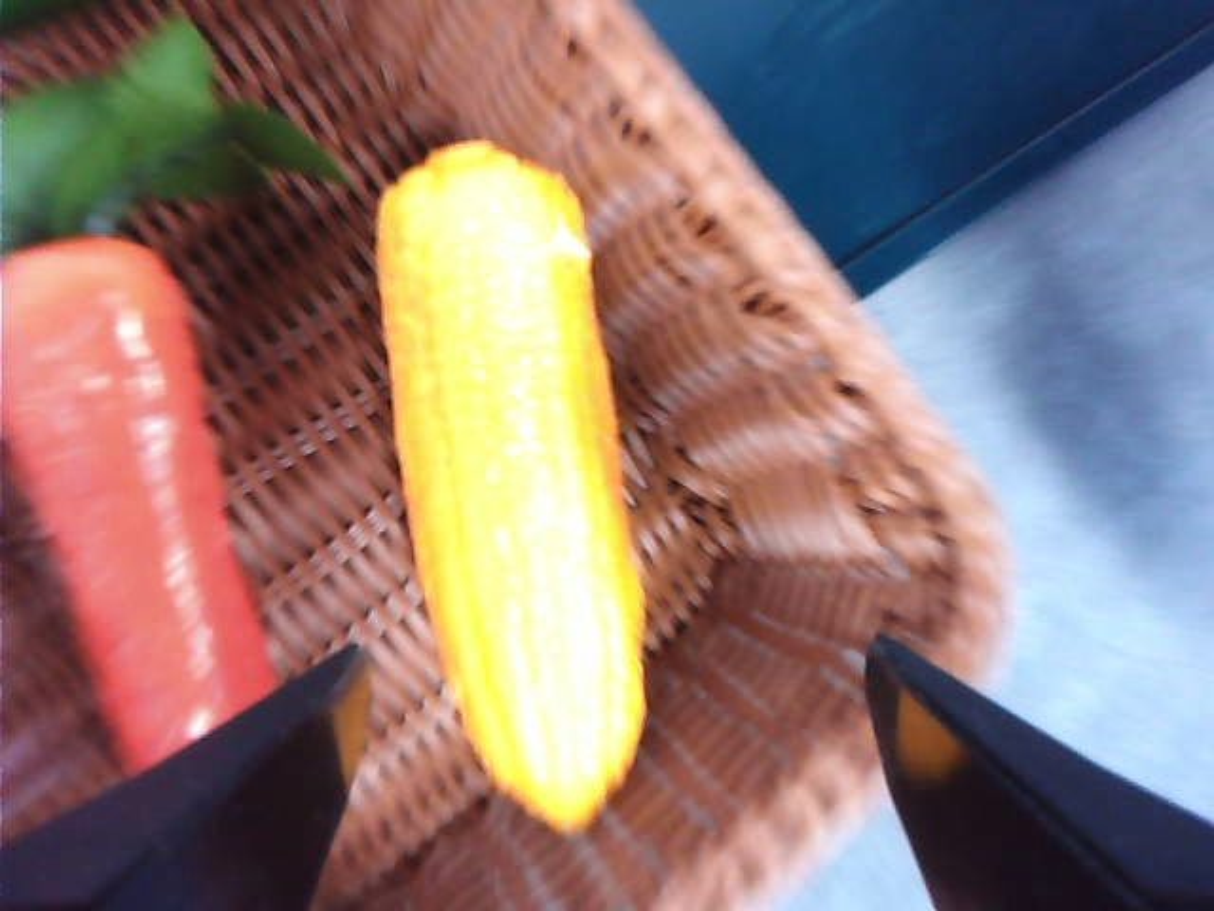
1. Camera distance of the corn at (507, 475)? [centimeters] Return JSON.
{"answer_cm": 16}
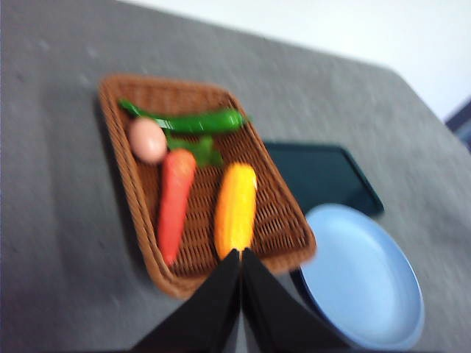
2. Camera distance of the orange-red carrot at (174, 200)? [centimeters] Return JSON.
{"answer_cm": 37}
